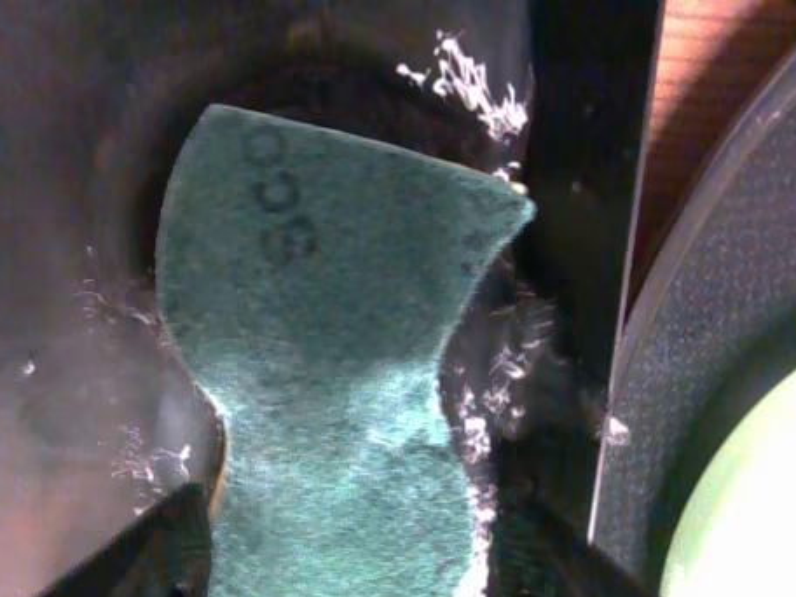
gripper advance to level with the green sponge	2.8 cm
the green sponge alignment move from the gripper axis	0.2 cm to the left; 4.0 cm up
